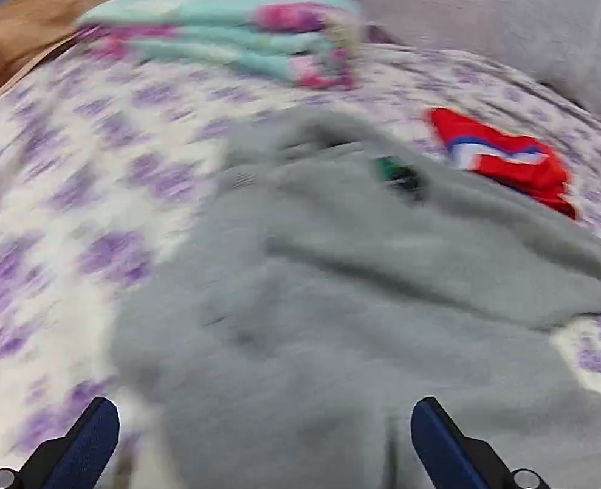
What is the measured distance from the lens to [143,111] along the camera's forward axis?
0.33 meters

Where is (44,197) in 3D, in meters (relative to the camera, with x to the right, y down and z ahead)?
(-0.174, -0.039, 0.215)

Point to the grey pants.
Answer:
(358, 326)

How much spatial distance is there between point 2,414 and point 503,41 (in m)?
1.00

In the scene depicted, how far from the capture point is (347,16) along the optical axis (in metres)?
0.51

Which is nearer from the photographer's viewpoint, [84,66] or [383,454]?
[383,454]

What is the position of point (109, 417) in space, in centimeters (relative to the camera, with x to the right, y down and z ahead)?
(-5.9, 5.2, 9.6)

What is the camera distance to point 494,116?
2.156ft

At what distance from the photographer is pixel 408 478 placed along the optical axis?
5.00 inches

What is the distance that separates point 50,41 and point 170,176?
0.42 m

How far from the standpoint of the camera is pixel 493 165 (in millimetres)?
414

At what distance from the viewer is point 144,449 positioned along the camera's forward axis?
0.412 feet

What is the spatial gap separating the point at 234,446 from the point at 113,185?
0.647 feet

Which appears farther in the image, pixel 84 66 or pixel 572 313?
pixel 84 66

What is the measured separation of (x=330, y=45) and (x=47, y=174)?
379 millimetres

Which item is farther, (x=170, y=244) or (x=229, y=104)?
(x=229, y=104)

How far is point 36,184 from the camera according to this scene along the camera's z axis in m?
0.22

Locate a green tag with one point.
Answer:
(386, 167)

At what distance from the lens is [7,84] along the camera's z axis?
343mm
